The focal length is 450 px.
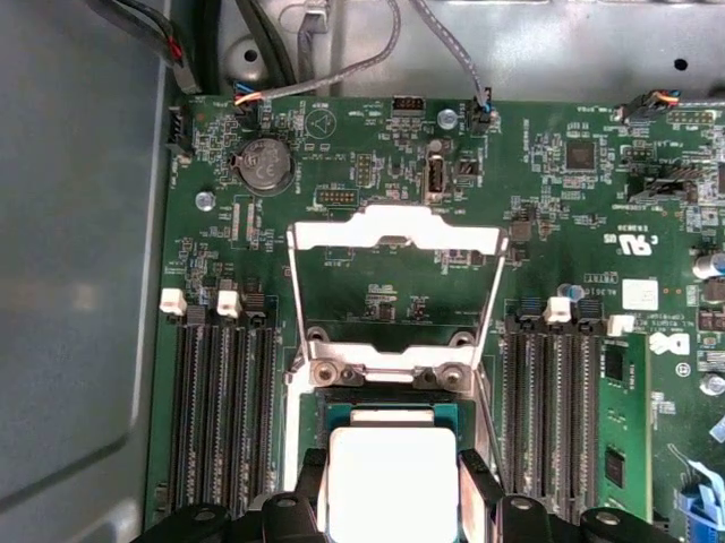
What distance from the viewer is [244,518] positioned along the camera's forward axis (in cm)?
10.6

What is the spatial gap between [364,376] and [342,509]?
45 mm

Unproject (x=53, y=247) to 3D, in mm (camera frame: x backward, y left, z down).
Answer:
(-122, 85, -8)

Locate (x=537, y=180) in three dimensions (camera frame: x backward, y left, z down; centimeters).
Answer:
(-17.4, -6.8, -3.8)

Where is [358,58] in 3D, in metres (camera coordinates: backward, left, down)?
(-0.198, 0.002, -0.097)

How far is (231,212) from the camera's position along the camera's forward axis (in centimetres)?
17.8

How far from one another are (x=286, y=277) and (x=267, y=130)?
0.060 metres

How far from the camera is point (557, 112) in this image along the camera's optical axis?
0.176 metres

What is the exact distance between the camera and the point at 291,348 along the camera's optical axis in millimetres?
172

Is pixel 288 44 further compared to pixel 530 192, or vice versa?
pixel 288 44

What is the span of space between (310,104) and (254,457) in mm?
140

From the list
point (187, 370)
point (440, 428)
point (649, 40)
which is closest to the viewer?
point (440, 428)

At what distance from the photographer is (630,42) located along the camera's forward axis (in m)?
0.191

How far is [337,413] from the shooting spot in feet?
0.502

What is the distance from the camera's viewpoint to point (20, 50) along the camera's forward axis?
109 millimetres

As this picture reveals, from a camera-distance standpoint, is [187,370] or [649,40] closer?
[187,370]

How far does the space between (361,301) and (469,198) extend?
0.058 m

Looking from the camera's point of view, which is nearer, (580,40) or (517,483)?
(517,483)

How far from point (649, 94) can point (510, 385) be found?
11.6 cm

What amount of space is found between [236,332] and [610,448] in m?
0.140

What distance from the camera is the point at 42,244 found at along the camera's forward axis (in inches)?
4.63

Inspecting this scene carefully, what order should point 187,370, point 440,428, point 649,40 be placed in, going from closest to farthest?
point 440,428 → point 187,370 → point 649,40

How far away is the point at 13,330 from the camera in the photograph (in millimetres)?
109
